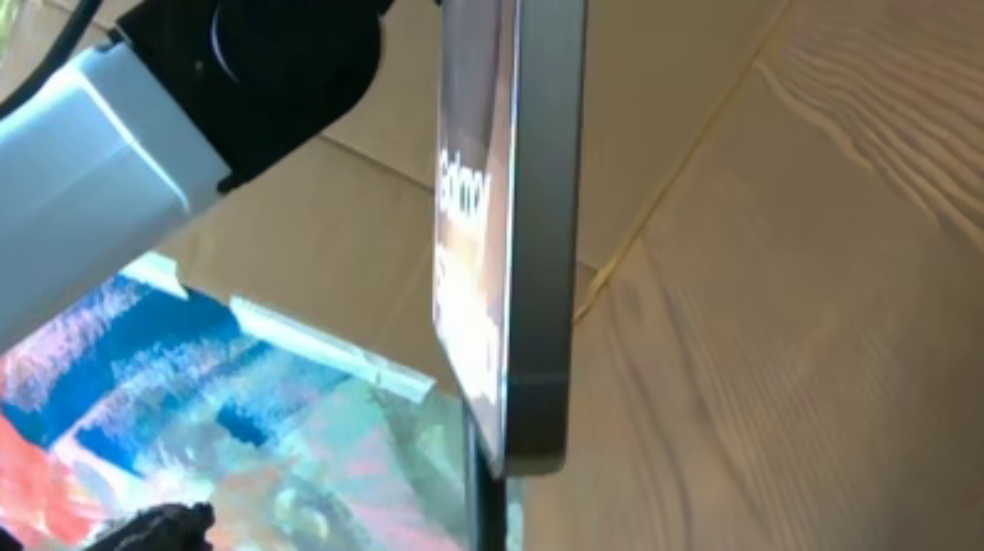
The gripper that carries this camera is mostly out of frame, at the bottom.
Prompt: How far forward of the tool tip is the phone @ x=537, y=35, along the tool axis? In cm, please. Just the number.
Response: 1.7

